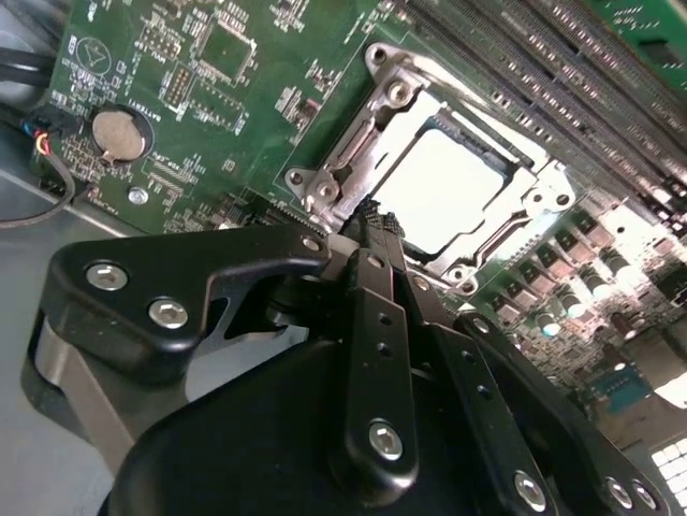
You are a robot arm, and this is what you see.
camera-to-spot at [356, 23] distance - 0.143 meters
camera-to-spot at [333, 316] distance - 0.104 meters
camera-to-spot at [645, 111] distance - 0.151 meters
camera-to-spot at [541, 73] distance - 0.146 meters
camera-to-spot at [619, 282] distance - 0.195 meters
